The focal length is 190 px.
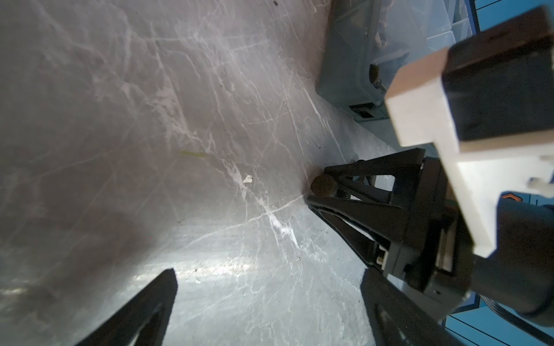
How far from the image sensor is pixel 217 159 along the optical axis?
13.0 centimetres

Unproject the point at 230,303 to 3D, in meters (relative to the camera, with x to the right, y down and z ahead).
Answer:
(-0.030, 0.093, 0.144)

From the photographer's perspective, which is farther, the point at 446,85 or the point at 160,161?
the point at 160,161

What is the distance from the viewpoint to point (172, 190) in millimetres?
115

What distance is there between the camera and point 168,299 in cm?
8.7

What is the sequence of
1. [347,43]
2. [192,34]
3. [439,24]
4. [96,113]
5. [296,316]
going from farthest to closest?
[439,24] > [296,316] > [347,43] > [192,34] > [96,113]

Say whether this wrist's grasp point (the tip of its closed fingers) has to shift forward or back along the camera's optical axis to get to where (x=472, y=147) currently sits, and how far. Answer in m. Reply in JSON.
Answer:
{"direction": "back", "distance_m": 0.019}

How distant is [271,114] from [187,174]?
0.246ft

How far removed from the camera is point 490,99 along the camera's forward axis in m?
0.063

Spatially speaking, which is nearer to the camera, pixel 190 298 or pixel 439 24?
pixel 190 298

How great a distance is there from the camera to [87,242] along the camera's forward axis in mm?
94

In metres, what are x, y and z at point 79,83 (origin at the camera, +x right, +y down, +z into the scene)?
(-0.086, -0.036, 0.088)

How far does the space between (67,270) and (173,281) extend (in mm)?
49

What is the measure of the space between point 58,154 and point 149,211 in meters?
0.045

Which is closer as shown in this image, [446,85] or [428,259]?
[446,85]

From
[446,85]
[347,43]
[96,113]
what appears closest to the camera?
[446,85]

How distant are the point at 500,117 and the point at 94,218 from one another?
16.9 cm

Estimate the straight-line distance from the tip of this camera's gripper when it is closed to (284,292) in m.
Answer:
0.102

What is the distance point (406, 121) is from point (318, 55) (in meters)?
0.126

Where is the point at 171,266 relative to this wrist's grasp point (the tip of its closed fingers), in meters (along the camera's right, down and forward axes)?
(-0.059, 0.004, 0.024)

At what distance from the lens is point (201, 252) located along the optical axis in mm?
128

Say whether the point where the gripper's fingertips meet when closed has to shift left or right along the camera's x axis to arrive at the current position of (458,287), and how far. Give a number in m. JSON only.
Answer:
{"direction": "right", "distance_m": 0.093}

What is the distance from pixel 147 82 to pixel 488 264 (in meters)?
0.204

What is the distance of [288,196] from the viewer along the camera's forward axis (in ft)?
0.562

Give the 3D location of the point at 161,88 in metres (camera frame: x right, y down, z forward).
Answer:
(-0.060, -0.042, 0.107)

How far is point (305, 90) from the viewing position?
173mm

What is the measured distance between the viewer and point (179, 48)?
111 millimetres
